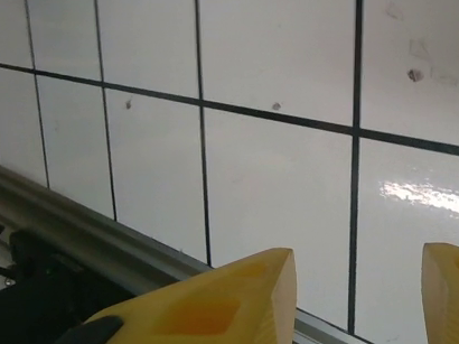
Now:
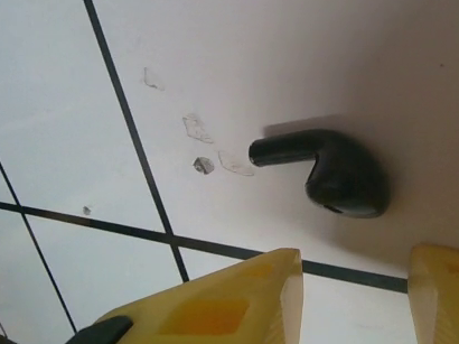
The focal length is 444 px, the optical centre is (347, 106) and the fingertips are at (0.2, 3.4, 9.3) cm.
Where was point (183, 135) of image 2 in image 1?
[405, 52]
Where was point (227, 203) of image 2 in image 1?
[425, 104]
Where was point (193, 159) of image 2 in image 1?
[407, 70]
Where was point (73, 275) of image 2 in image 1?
[230, 160]
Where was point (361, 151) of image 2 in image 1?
out of view
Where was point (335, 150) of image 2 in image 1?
out of view
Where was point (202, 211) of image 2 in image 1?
[399, 109]
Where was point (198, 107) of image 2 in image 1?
[427, 34]
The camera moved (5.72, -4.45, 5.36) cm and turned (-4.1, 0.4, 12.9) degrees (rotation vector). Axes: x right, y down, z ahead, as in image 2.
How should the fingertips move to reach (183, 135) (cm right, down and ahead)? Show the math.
Match in image 1: (405, 52)
Lens distortion: small
Without the rotation = (405, 52) rotated by (4.1, -0.4, -12.9) degrees = (385, 8)
Shift in x = 385 - 183 = 202 px
Pixels from centre = 385 - 347 = 38 px
Depth = (focal length * move right - pixels from centre * move ahead) / shift = (444 * 5.72 - 38 * 5.36) / 202 = (2539.68 - 203.68) / 202 = 2336 / 202 = 11.6 cm
Right of the camera = (x - centre x) * depth / focal length = (183 - 347) * 11.6 / 444 = -4.3 cm
Down from the camera = (y - centre y) * depth / focal length = (135 - 106) * 11.6 / 444 = 0.8 cm
From the fingertips = (right, down, depth) - fingertips = (-4.3, 0.8, 11.6) - (0.2, 3.4, 9.3) = (-4.5, -2.6, 2.3) cm
Would the fingertips close on that exact spot? no
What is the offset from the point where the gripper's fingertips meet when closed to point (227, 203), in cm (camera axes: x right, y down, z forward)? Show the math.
Match in image 1: (425, 104)
Lens distortion: small
Without the rotation = (425, 104) rotated by (4.1, -0.4, -12.9) degrees = (416, 55)
Shift in x = 416 - 227 = 189 px
Pixels from centre = 416 - 347 = 69 px
Depth = (focal length * move right - pixels from centre * move ahead) / shift = (444 * 5.72 - 69 * 5.36) / 189 = (2539.68 - 369.84) / 189 = 2169.84 / 189 = 11.5 cm
Right of the camera = (x - centre x) * depth / focal length = (227 - 347) * 11.5 / 444 = -3.1 cm
Down from the camera = (y - centre y) * depth / focal length = (203 - 106) * 11.5 / 444 = 2.5 cm
From the fingertips = (right, down, depth) - fingertips = (-3.1, 2.5, 11.5) - (0.2, 3.4, 9.3) = (-3.3, -0.9, 2.2) cm
Would the fingertips close on that exact spot? no
